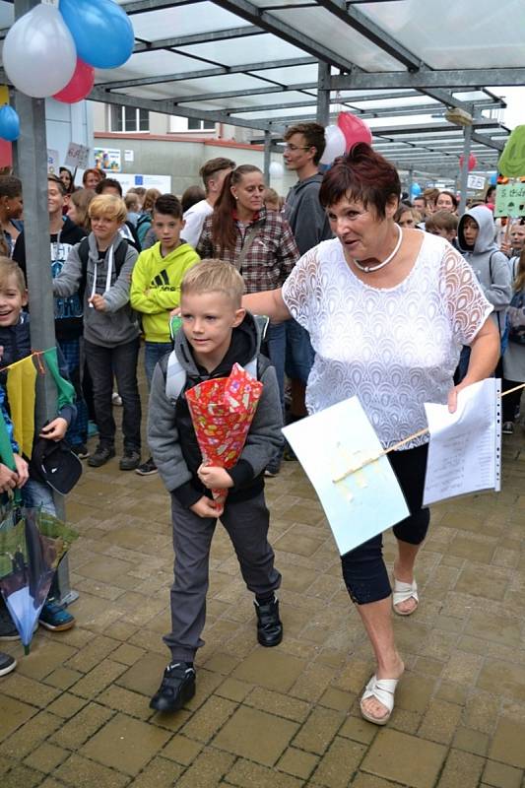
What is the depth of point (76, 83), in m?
4.840
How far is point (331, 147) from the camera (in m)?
6.871
